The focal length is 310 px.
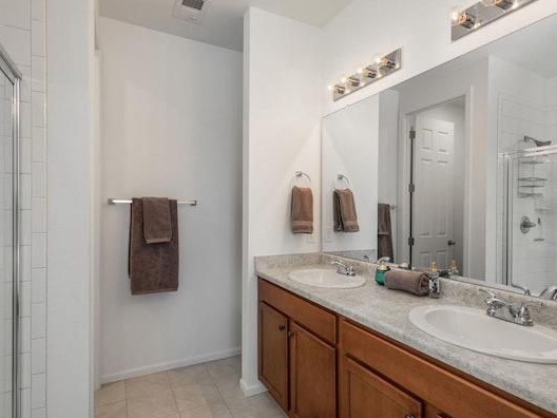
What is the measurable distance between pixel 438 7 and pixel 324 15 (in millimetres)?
896

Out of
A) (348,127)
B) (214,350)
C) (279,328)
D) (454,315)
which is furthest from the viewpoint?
(214,350)

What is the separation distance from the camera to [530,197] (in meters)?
1.21

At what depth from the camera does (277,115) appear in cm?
221

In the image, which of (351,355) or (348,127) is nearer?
(351,355)

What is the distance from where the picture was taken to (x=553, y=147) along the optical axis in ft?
3.75

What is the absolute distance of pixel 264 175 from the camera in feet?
7.07

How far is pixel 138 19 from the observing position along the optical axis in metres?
2.27

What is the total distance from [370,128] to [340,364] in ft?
4.64

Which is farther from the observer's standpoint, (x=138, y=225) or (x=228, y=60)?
(x=228, y=60)

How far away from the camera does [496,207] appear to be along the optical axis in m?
1.32

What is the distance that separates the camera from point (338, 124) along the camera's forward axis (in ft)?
7.36

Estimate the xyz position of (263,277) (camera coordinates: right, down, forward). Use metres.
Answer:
(-0.10, 0.44, 2.02)

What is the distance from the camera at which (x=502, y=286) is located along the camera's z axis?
4.17 feet

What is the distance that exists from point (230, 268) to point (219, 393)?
933 millimetres

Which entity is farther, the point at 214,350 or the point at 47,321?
the point at 214,350

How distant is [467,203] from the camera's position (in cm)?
144

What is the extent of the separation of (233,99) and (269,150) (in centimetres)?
82

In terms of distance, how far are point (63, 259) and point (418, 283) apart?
1.59 meters

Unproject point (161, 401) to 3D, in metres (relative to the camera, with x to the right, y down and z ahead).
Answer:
(-0.76, 1.25, 2.02)

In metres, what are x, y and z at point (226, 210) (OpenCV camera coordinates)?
(-0.45, 0.01, 2.67)

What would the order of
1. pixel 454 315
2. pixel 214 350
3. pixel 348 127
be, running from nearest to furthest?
pixel 454 315
pixel 348 127
pixel 214 350

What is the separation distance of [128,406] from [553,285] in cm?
233
